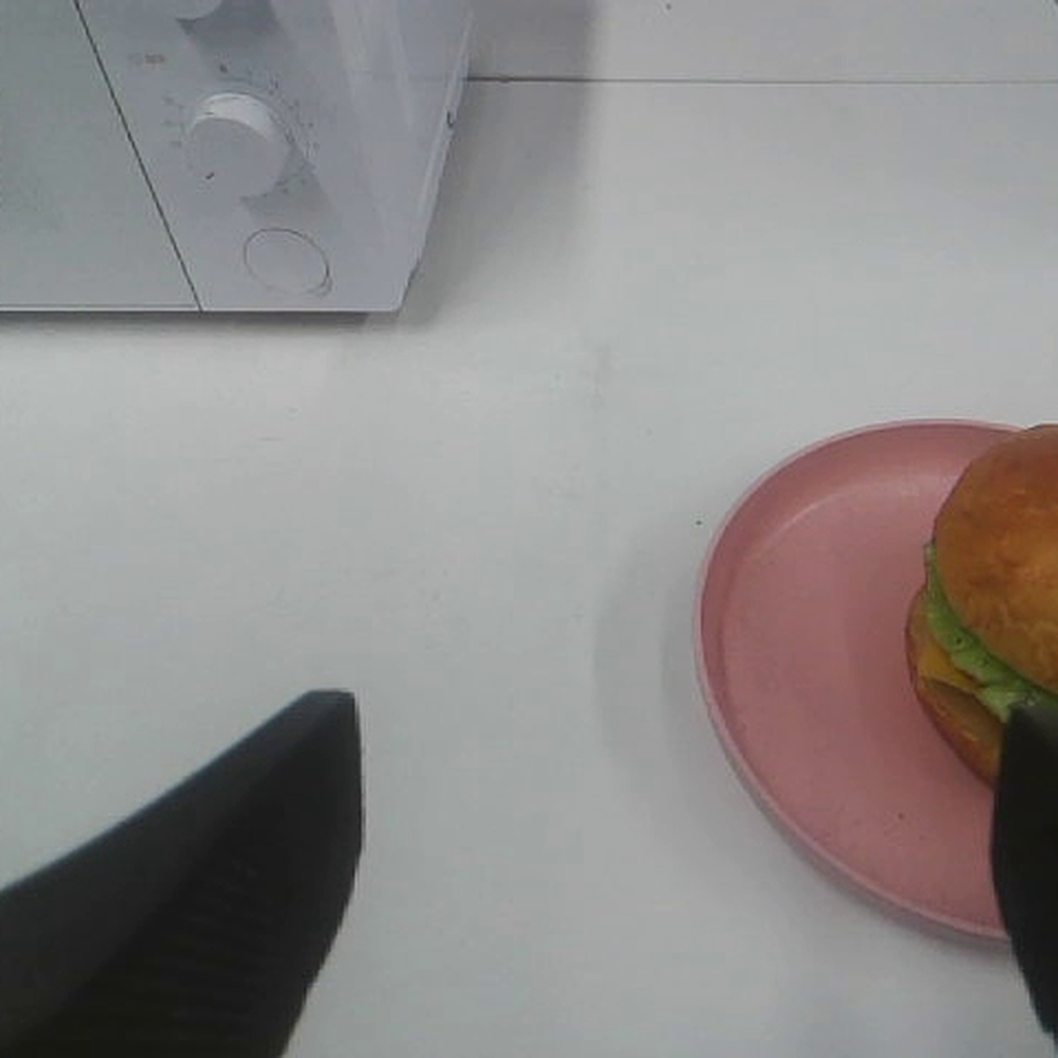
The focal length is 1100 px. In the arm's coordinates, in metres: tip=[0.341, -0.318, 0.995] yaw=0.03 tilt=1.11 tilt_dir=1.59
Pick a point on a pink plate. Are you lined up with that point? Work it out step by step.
Pink plate: pixel (814, 660)
Spot straight below the gripper: below the picture
Offset right in the picture: about 0.055 m
Offset up in the picture: about 0.169 m
Picture right, in the arm's axes = (cos(yaw), sin(yaw)) = (cos(0.03), sin(0.03)) = (1.000, 0.030)
Picture up, in the arm's axes = (-sin(yaw), cos(yaw)) = (-0.030, 1.000)
Move = offset right * picture right + offset up * picture up = 0.055 * (1.000, 0.030) + 0.169 * (-0.030, 1.000) = (0.050, 0.171) m
Target = tip + move = (0.341, -0.318) + (0.050, 0.171) = (0.391, -0.147) m
Length of the move = sqrt(0.050^2 + 0.171^2) = 0.178 m
Lined up (within 0.02 m)? 0.178 >= 0.02, so no
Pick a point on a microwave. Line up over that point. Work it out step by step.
Microwave: pixel (117, 157)
Spot straight below the gripper: below the picture
Offset right in the picture: about -0.220 m
Offset up in the picture: about 0.345 m
Picture right, in the arm's axes = (cos(yaw), sin(yaw)) = (cos(0.03), sin(0.03)) = (1.000, 0.030)
Picture up, in the arm's axes = (-sin(yaw), cos(yaw)) = (-0.030, 1.000)
Move = offset right * picture right + offset up * picture up = -0.220 * (1.000, 0.030) + 0.345 * (-0.030, 1.000) = (-0.230, 0.338) m
Target = tip + move = (0.341, -0.318) + (-0.230, 0.338) = (0.111, 0.020) m
Length of the move = sqrt((-0.230)^2 + 0.338^2) = 0.409 m
Already lined up (within 0.02 m)? 0.409 >= 0.02, so no
